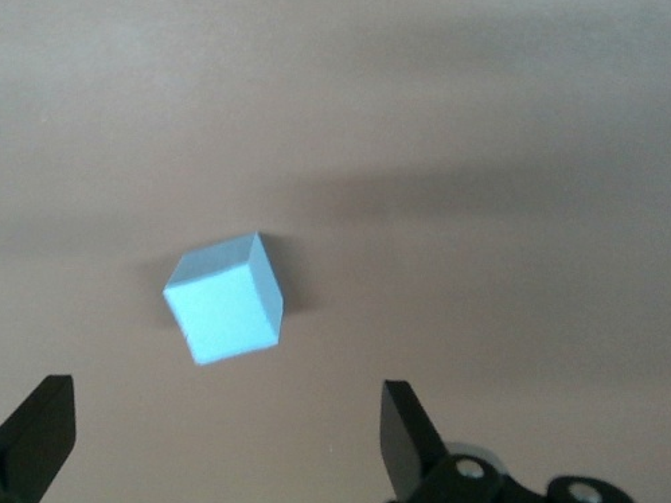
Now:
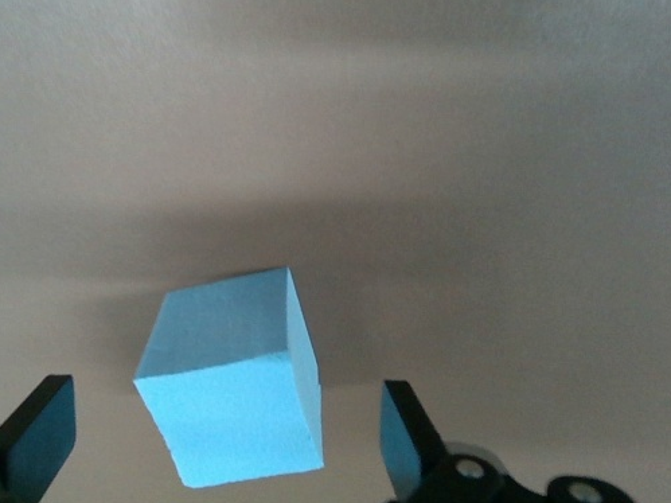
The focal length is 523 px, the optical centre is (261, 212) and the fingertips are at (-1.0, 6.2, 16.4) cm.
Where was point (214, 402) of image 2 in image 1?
[212, 299]
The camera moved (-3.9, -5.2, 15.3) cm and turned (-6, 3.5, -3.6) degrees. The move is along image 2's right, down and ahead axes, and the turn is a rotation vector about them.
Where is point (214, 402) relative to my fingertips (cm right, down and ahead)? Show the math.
Match in image 1: (212, 299)
Lens distortion: small
With the camera's turn undone = (212, 299) rotated by (6, -3.5, 3.6) degrees = (177, 240)
Parallax in y = 240 − 402 = -162 px
Pixels from centre = 240 − 212 = 28 px
Depth = (focal length × move down − pixels from centre × move ahead) ÷ parallax = (523 × (-5.2) − 28 × 15.3) ÷ (-162) = (-2719.6 − 428.4) ÷ (-162) = -3148 ÷ (-162) = 19.4 cm
Right of the camera = (x − centre x) × depth ÷ focal length = (214 − 261) × 19.4 ÷ 523 = -1.7 cm
Down from the camera = (y − centre y) × depth ÷ focal length = (402 − 212) × 19.4 ÷ 523 = 7.0 cm
From the fingertips = (right, down, depth) − fingertips = (-1.7, 7.0, 19.4) − (-1.0, 6.2, 16.4) = (-0.7, 0.8, 3.0) cm
Would the fingertips close on that exact spot? no
